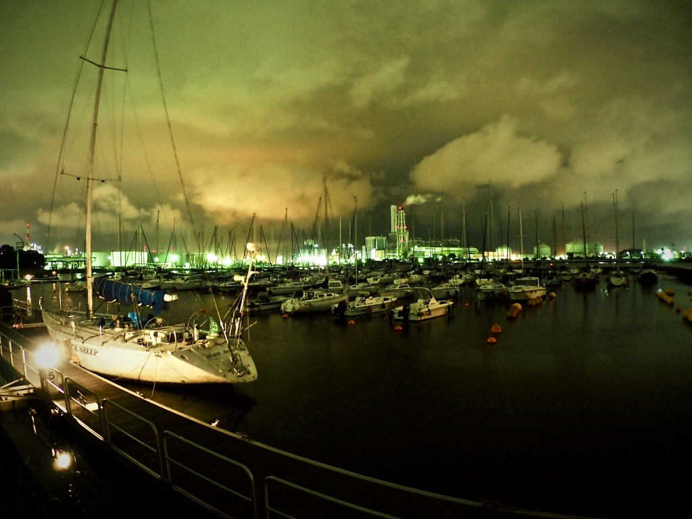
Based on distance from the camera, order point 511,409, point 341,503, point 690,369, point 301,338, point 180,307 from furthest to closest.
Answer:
point 180,307, point 301,338, point 690,369, point 511,409, point 341,503

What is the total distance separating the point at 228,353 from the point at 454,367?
1219 centimetres

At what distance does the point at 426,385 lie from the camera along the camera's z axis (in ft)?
60.3

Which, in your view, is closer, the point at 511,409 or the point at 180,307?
the point at 511,409

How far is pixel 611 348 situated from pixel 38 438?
96.5ft

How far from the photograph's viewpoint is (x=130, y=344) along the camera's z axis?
16266 mm

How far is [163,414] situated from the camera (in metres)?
10.1

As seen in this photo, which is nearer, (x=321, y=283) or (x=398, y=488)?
(x=398, y=488)

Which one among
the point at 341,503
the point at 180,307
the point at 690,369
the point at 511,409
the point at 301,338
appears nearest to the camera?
the point at 341,503

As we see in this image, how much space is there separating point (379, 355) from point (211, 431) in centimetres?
1583

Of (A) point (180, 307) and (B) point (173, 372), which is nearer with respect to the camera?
(B) point (173, 372)

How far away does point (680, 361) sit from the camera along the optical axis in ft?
72.1

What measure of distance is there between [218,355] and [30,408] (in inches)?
229

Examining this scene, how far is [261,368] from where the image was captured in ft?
71.5

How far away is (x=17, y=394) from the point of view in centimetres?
1204

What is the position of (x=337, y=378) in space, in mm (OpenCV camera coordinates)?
(-421, 5948, 19766)

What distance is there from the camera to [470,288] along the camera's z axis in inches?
2633

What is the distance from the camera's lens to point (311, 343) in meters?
27.9

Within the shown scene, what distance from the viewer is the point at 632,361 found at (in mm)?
22219

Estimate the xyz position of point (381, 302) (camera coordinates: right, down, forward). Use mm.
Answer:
(3597, 4351, 40188)

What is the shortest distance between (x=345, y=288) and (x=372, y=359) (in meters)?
28.5

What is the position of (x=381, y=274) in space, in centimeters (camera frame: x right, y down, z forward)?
(700, 300, 7825)

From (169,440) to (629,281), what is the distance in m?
91.5
